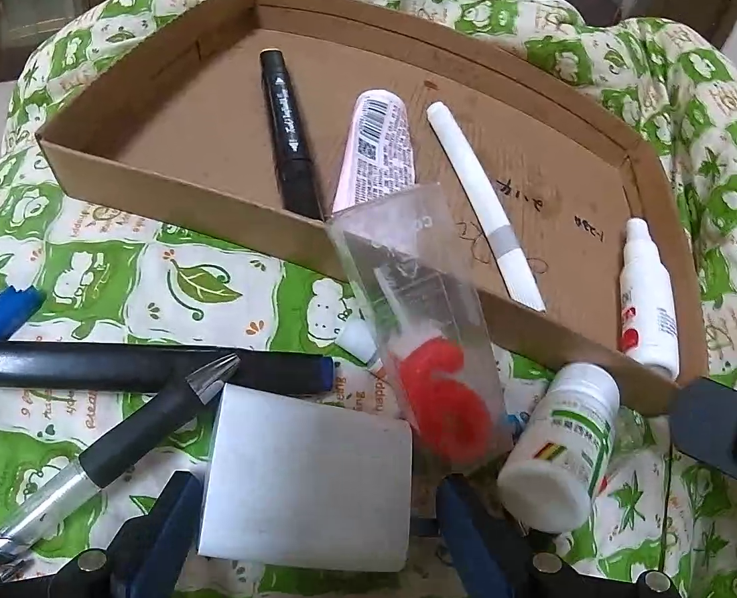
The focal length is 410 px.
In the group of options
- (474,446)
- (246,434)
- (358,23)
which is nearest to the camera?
(246,434)

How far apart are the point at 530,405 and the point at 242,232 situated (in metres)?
0.126

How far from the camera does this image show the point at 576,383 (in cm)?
12.7

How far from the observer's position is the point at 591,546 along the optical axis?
0.126 m

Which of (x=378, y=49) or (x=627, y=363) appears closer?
(x=627, y=363)

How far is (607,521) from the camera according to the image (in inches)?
5.22

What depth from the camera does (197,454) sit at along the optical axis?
0.107m

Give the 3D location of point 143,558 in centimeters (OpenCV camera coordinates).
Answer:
(-4.6, 5.3, 6.3)

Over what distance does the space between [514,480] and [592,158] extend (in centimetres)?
25.2

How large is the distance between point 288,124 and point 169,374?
0.120m

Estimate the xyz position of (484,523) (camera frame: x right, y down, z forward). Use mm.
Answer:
(28, 50, 82)

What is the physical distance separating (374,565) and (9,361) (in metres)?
0.123

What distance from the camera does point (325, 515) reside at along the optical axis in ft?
0.302

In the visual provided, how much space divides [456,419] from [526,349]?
0.055 meters

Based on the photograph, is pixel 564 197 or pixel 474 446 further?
pixel 564 197

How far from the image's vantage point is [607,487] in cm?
14.1

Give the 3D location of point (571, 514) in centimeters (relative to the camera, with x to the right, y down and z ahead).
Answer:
(6.4, 6.1, 10.1)

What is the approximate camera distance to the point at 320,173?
176 mm

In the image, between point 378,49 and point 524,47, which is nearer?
point 524,47

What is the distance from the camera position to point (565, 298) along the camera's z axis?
0.179m

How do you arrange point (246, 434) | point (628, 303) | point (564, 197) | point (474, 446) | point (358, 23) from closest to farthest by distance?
point (246, 434) → point (474, 446) → point (628, 303) → point (564, 197) → point (358, 23)

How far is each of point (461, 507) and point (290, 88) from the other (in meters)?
0.193

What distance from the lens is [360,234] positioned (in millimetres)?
96
